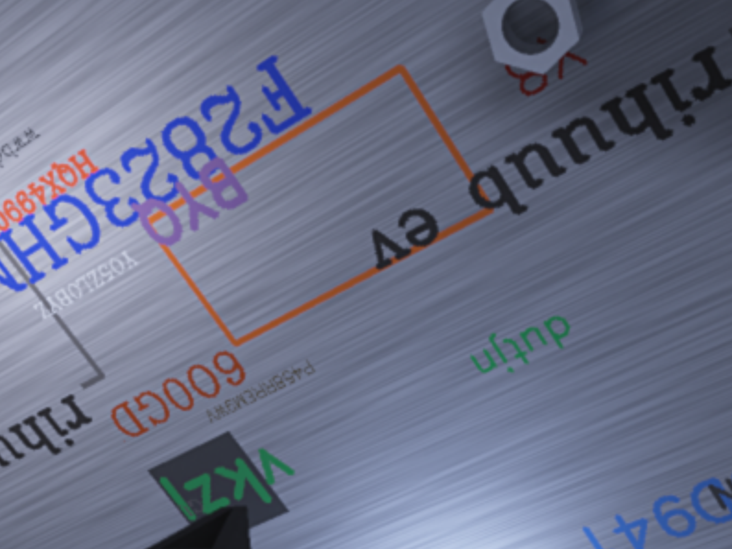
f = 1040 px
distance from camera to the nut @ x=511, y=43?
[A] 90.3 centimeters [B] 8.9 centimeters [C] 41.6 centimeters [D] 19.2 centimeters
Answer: D
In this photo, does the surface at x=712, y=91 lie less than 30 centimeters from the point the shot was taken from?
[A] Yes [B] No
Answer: A
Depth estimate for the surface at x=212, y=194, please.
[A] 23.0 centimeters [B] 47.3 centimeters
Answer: A
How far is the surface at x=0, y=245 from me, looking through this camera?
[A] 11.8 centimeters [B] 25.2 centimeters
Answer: B
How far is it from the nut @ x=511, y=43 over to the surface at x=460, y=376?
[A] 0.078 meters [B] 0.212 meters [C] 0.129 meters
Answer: A
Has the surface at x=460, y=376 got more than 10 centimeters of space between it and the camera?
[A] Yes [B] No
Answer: A
